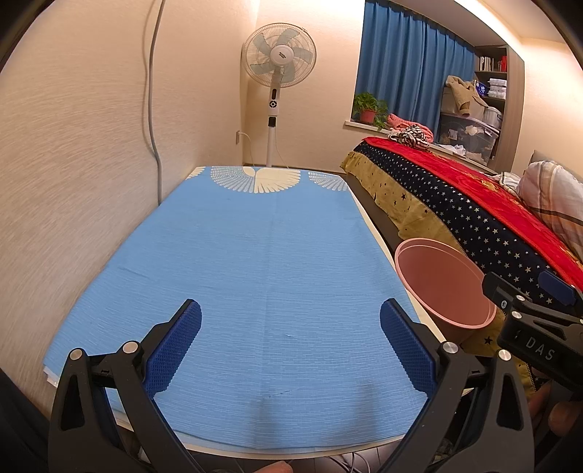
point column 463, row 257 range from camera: 16.0 in
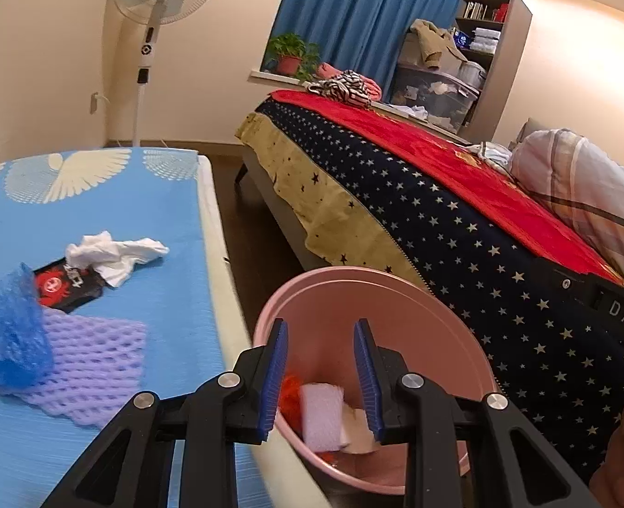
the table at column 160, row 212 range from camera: 12.0 in
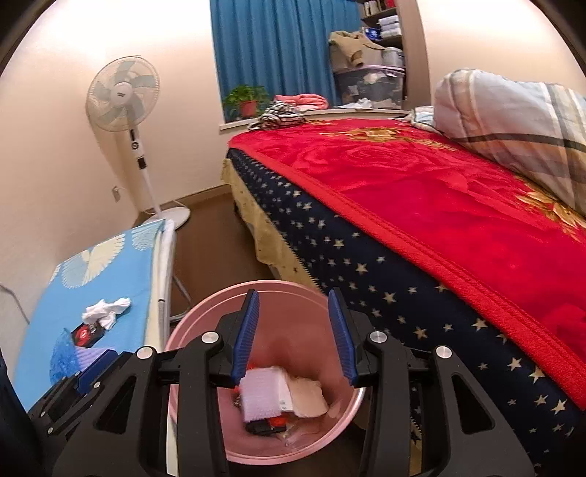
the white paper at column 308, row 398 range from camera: 13.5 in
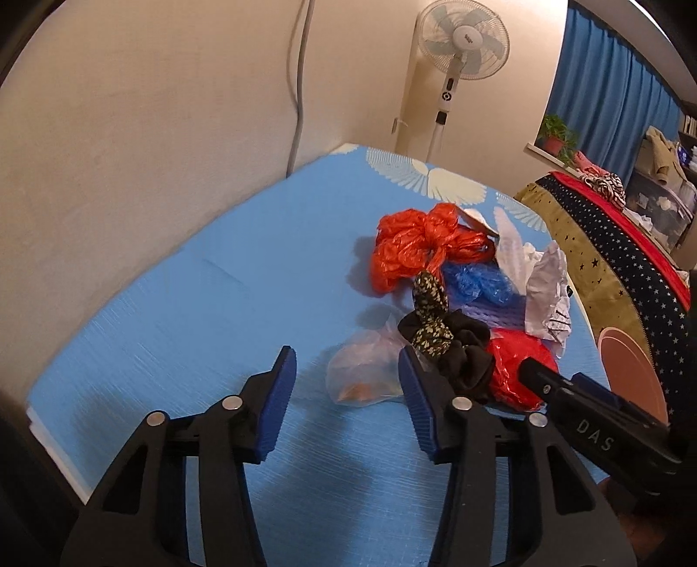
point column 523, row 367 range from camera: 5.5 in
